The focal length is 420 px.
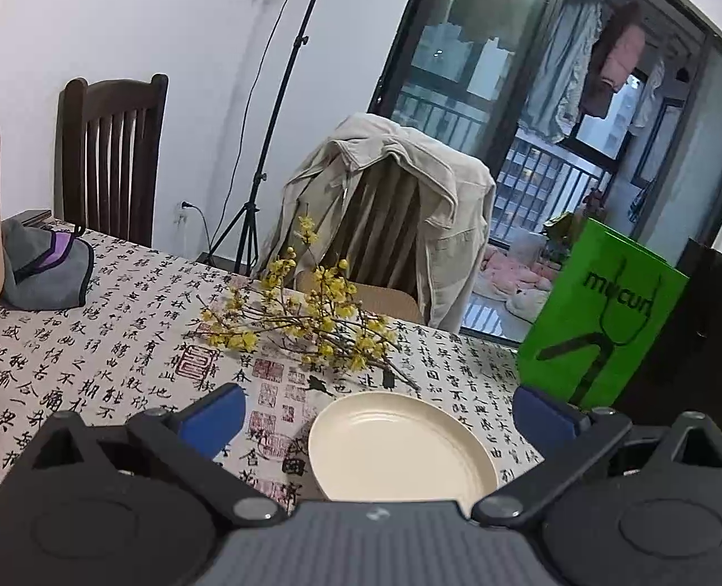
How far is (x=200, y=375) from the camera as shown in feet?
1.450

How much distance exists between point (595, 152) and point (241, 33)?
3548 mm

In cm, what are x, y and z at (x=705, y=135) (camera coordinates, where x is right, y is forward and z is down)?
(219.4, 186.9, -100.0)

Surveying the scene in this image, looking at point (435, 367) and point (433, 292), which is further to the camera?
point (433, 292)

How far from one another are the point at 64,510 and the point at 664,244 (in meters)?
3.034

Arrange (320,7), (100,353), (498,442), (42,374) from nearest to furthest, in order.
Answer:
(42,374), (100,353), (498,442), (320,7)

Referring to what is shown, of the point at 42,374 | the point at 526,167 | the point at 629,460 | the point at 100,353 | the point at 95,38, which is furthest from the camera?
the point at 526,167

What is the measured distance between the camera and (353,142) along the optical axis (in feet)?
3.718

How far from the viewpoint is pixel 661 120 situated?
242.1cm

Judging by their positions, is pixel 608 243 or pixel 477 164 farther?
pixel 477 164

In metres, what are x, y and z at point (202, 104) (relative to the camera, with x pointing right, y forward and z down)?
(-0.581, 1.342, -0.679)

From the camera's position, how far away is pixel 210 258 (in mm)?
1840

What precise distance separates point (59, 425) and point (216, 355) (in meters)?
0.421

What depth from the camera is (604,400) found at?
2.006 ft

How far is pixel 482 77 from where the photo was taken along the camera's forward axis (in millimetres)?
1816

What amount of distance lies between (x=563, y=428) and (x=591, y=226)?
1.891 feet

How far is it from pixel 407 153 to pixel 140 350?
0.951 meters

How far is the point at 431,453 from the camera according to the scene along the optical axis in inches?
17.69

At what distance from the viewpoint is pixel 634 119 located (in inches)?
93.62

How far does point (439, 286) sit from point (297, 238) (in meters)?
0.461

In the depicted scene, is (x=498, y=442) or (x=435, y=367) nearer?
(x=498, y=442)

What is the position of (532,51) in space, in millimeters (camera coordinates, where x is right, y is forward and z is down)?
(823, 1673, -1175)

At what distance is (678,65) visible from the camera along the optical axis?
2051mm
